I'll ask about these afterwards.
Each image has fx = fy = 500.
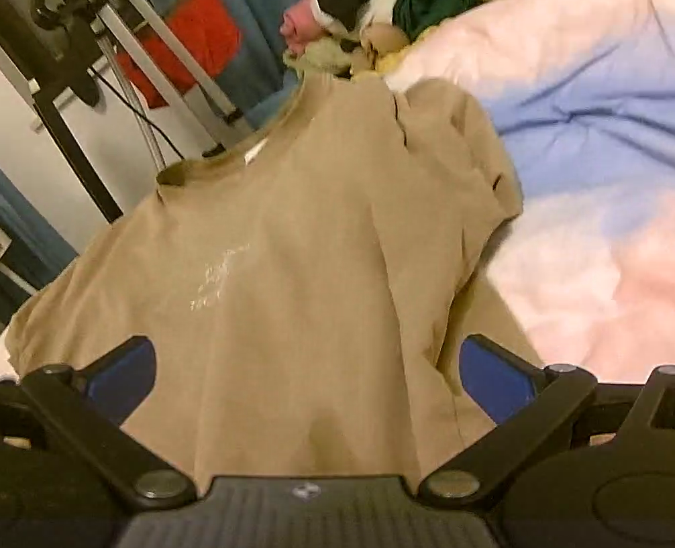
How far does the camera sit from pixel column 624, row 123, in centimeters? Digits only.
28.8
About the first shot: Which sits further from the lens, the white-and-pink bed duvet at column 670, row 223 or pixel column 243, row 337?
pixel column 243, row 337
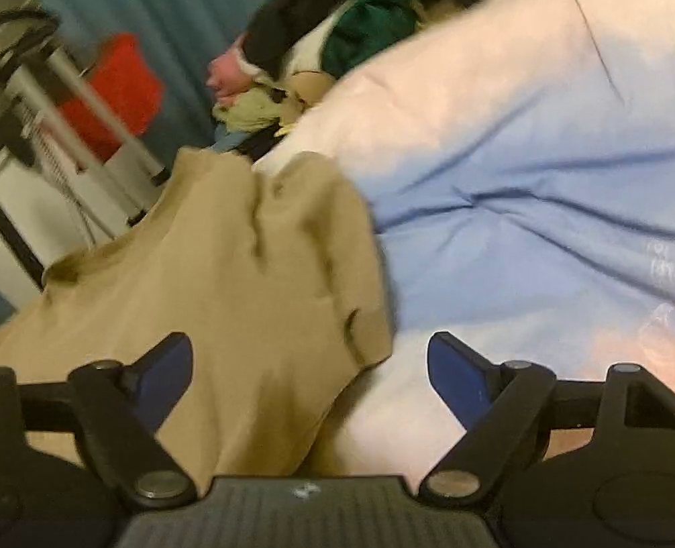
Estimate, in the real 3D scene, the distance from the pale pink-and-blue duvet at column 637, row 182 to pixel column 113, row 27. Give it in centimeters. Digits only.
141.7
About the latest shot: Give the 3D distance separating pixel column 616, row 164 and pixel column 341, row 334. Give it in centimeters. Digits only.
14.8
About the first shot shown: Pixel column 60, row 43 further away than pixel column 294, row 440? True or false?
true
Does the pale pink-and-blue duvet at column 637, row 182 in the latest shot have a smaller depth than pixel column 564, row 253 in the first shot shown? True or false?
true
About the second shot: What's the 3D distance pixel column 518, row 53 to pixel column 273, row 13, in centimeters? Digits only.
77.7
